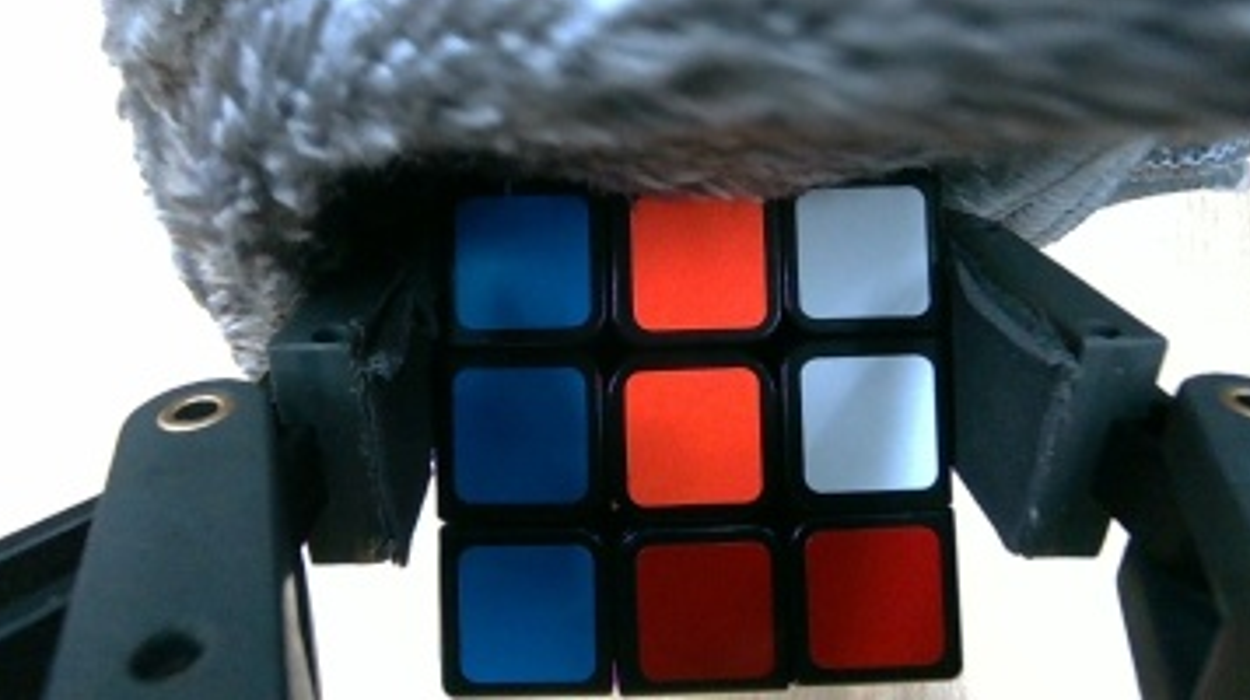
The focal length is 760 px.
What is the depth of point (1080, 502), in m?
0.07
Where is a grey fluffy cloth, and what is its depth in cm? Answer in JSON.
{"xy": [509, 43], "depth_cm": 6.1}
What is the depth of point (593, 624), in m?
0.09
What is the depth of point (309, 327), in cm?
7.3
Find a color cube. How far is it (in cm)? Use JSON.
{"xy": [695, 428], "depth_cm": 8.6}
